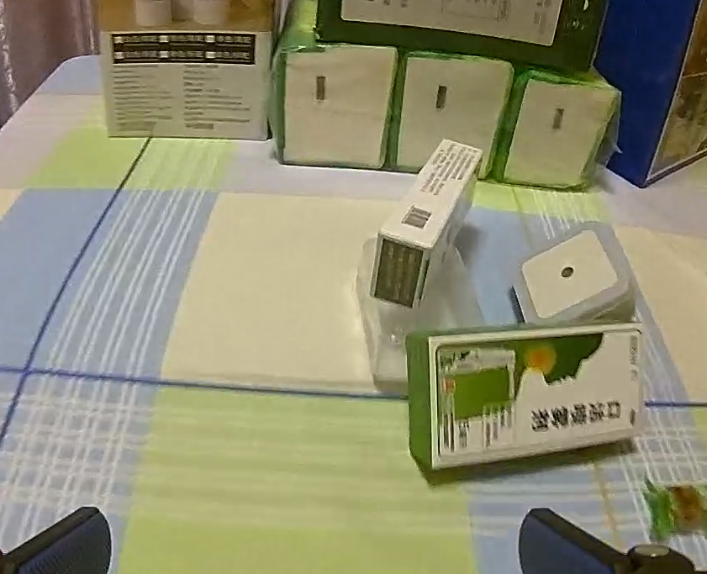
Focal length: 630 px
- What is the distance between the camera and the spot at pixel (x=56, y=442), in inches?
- ~10.2 inches
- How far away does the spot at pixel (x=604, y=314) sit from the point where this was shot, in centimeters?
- ~31.1 centimeters
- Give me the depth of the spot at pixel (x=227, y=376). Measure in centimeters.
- ~30.4 centimeters
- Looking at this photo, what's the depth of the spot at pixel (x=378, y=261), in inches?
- ~11.5 inches
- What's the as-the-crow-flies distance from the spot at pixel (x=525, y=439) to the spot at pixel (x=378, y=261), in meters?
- ~0.105 meters
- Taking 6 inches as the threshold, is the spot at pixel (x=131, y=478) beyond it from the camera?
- yes
